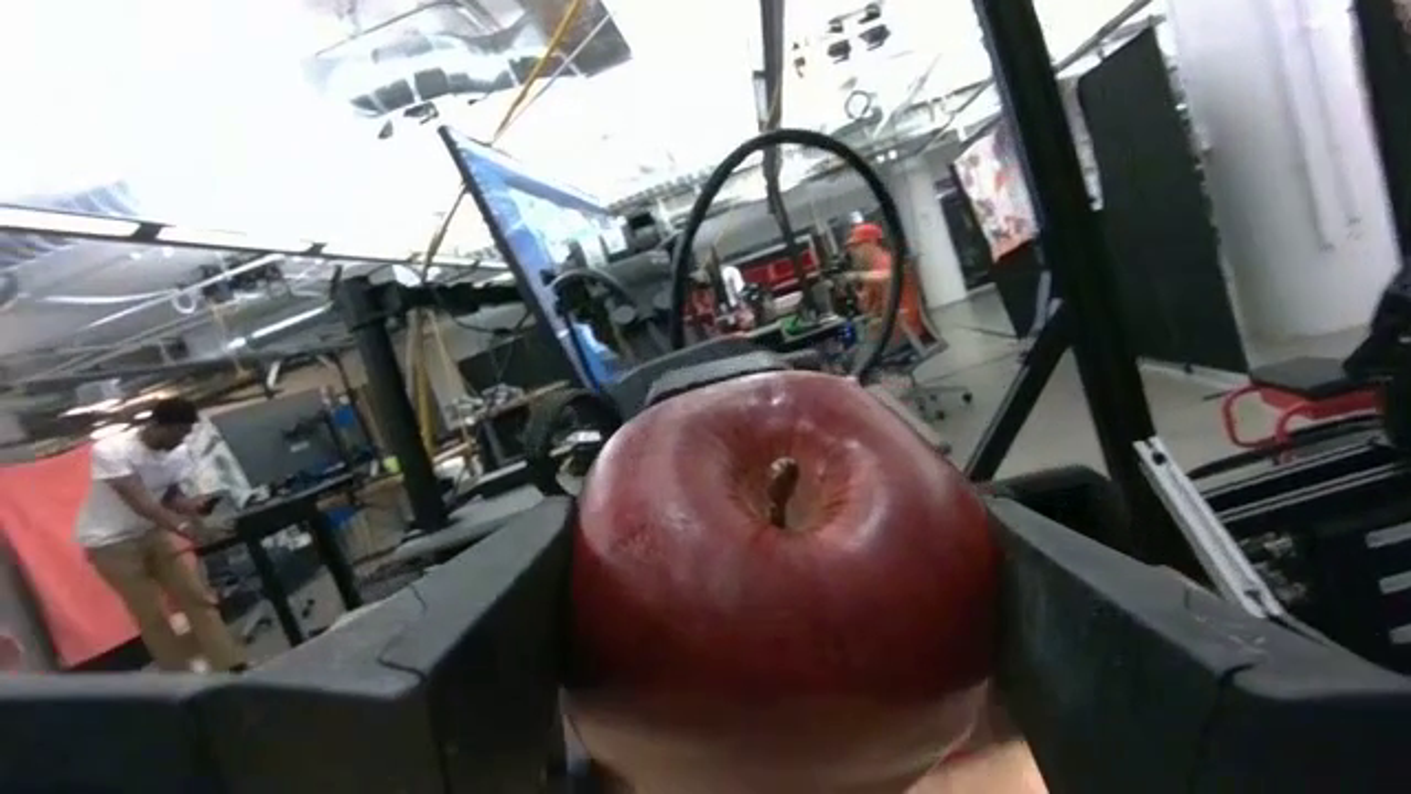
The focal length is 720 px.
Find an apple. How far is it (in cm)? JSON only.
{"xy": [785, 554], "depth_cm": 8.5}
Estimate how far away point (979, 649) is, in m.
0.089
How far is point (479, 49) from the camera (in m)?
3.755
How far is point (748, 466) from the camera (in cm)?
9.8
